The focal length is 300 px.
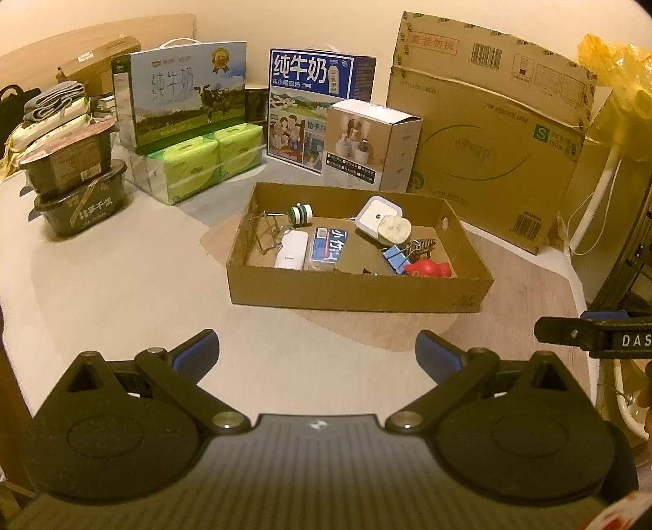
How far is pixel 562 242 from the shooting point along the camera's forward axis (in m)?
0.57

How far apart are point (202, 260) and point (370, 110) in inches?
14.63

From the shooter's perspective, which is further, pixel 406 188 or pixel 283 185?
pixel 406 188

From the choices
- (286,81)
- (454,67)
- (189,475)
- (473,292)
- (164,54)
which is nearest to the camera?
(189,475)

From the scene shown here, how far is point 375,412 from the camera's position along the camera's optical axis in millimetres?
276

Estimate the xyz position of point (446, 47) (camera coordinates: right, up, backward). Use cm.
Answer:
(23.6, 39.0, -42.5)

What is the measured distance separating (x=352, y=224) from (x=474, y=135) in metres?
0.29

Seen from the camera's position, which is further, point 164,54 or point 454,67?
point 454,67

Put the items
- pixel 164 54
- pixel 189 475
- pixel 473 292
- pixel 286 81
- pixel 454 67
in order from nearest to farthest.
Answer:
1. pixel 189 475
2. pixel 473 292
3. pixel 164 54
4. pixel 454 67
5. pixel 286 81

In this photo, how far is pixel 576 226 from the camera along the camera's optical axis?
78.8 centimetres

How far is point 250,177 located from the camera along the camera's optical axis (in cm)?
63.3

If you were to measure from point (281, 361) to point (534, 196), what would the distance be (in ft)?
1.73

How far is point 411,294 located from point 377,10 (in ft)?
3.92

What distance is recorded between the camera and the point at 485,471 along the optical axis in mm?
40

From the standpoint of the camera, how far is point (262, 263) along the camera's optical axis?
426 mm

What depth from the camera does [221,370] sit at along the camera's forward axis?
295 millimetres

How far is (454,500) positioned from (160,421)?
0.06 metres

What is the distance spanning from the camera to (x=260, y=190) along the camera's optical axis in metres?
0.49

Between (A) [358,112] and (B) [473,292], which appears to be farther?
(A) [358,112]

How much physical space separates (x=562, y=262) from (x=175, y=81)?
0.87 m

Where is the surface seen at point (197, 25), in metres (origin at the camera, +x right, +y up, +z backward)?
(-0.748, 1.441, -1.352)

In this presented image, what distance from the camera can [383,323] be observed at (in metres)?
0.37

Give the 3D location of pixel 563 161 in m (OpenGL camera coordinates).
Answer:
(0.444, 0.176, -0.395)
